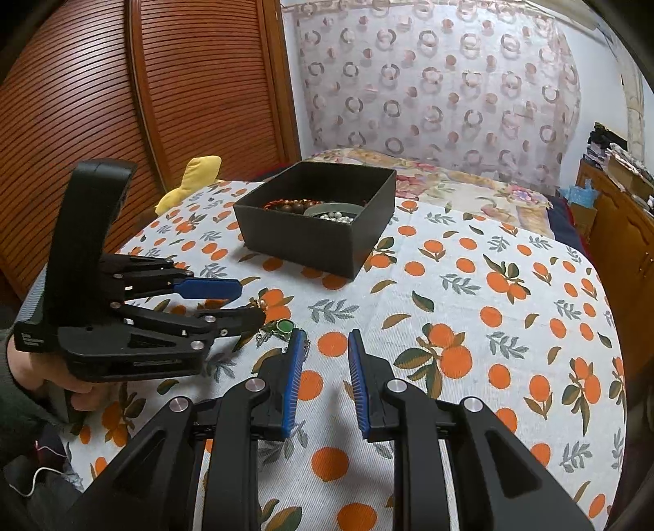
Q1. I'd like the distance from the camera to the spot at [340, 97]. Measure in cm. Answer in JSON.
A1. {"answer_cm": 174.3}

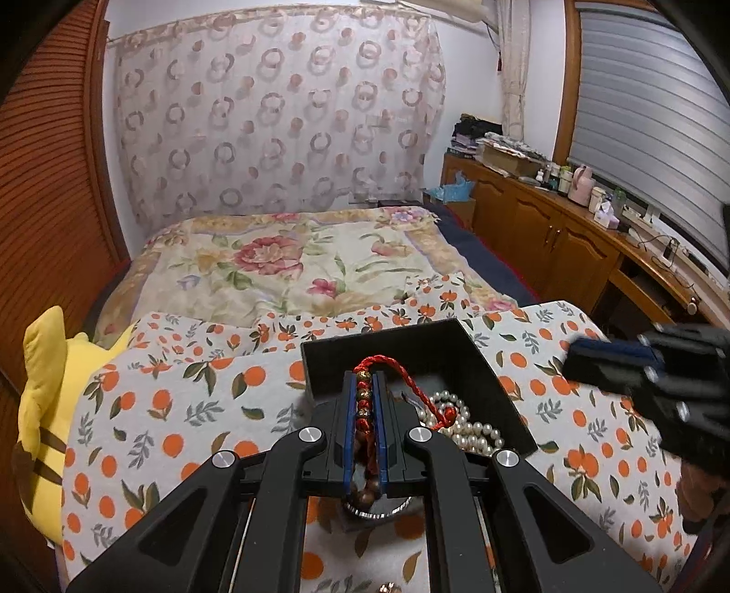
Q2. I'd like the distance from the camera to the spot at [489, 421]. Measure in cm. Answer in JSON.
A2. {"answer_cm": 18.6}

